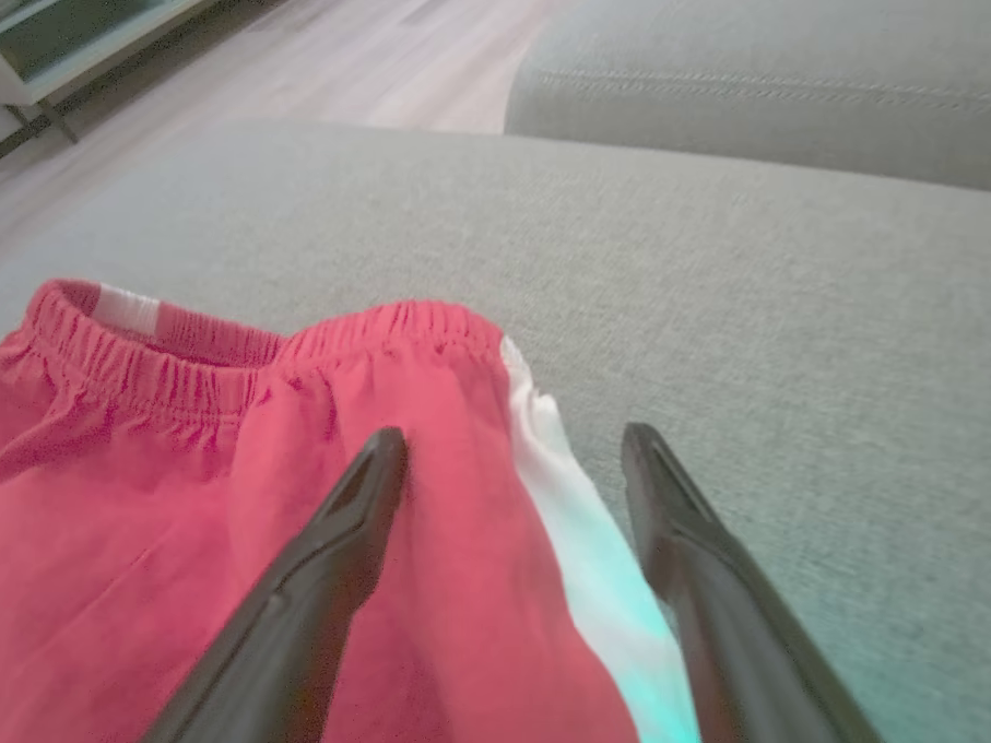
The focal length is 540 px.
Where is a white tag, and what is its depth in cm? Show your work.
Pixel: (127, 310)
Edge pixels: (97, 302), (156, 319)
Size in the image = sqrt((156 - 97)^2 + (319 - 302)^2) = 61 px
Actual size ≈ 1.8 cm
Distance = focal length * actual size / size in the image = 540 * 1.8 / 61 = 15.9 cm
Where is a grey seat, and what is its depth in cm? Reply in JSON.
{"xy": [987, 75], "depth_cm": 29.3}
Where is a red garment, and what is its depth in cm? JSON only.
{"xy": [132, 458], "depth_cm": 14.6}
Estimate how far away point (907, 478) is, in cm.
13.3
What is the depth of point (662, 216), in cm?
22.7
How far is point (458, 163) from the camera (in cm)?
29.9
